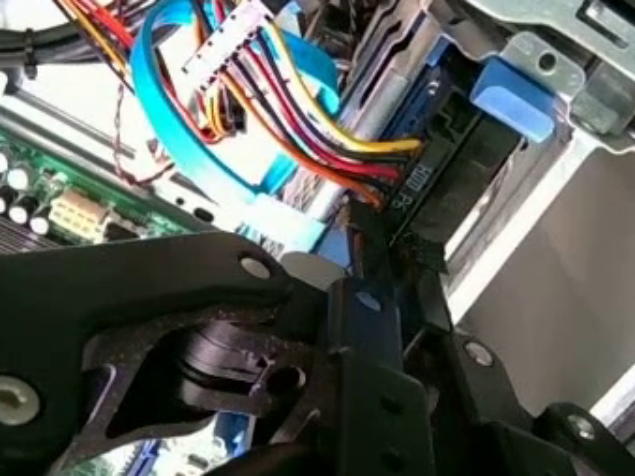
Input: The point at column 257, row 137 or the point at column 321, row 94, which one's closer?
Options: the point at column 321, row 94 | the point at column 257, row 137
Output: the point at column 321, row 94
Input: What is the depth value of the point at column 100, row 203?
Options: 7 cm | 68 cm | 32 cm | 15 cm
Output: 32 cm
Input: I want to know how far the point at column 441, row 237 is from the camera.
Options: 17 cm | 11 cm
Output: 17 cm
